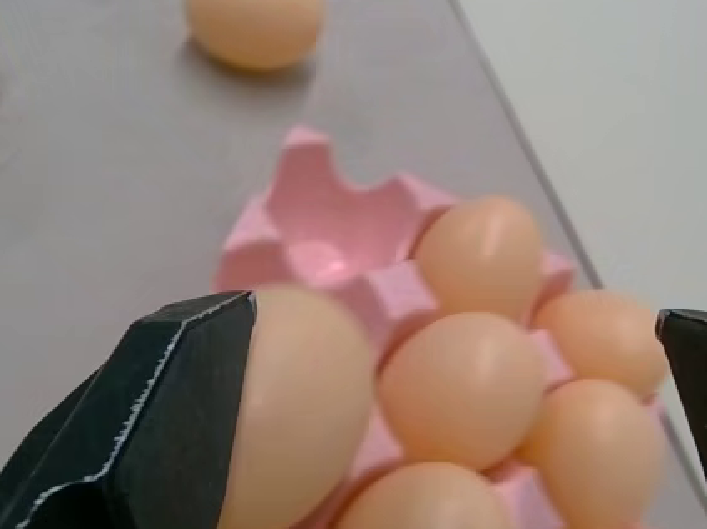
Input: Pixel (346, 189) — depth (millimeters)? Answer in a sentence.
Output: Along the camera's viewing axis, pixel (346, 189) is 214 millimeters out.
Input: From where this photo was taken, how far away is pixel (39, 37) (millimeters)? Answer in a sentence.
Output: The depth of pixel (39, 37) is 227 millimeters.
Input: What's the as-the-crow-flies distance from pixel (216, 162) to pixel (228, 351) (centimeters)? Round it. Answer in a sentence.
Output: Pixel (228, 351) lies at a distance from pixel (216, 162) of about 15 centimeters.
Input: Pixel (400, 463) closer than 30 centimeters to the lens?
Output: Yes
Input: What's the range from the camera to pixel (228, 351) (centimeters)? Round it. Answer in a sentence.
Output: Looking through the camera, pixel (228, 351) is about 9 centimeters away.
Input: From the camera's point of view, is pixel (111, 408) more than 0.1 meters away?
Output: No
